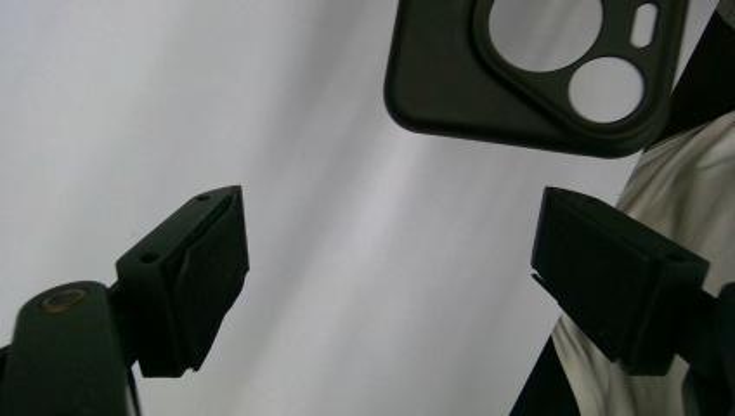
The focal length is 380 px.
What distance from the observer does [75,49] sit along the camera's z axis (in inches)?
8.39

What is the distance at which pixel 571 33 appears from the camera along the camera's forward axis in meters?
0.238

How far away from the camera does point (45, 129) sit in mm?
215

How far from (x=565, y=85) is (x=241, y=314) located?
0.212 meters

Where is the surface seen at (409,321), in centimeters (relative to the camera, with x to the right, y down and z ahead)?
(2.8, 7.3, 24.4)

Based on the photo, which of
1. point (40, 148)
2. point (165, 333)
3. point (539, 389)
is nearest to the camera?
point (165, 333)

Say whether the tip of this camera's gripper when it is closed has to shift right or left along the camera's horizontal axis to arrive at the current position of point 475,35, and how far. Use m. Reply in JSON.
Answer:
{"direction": "right", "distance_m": 0.019}

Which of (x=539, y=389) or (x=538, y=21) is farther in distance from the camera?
(x=539, y=389)

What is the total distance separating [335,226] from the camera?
0.770 ft

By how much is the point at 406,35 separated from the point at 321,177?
0.446 ft

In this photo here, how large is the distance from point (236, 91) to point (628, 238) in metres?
0.211

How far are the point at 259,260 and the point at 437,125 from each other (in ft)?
0.534

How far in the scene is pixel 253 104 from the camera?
225mm

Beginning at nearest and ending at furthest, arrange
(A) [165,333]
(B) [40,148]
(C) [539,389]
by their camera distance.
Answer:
1. (A) [165,333]
2. (B) [40,148]
3. (C) [539,389]

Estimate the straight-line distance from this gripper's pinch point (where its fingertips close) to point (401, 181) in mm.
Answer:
127

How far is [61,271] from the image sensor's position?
222 millimetres

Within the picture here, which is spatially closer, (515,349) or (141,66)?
(141,66)

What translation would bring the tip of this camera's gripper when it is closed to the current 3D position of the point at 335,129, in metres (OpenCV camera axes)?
(-0.029, -0.050, 0.118)

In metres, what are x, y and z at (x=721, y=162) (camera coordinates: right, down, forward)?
(0.264, -0.035, 0.278)

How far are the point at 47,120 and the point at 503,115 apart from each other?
25.0 centimetres

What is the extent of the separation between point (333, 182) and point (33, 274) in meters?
0.185

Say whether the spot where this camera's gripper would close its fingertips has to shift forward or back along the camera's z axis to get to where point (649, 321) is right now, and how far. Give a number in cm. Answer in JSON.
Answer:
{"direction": "back", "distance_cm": 4.1}

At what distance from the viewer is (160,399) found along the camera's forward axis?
23.3 cm

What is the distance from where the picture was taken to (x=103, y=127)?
218 mm

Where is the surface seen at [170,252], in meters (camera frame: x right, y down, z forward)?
(-0.037, 0.008, 0.071)

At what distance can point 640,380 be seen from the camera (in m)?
0.277

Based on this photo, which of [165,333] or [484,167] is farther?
[484,167]
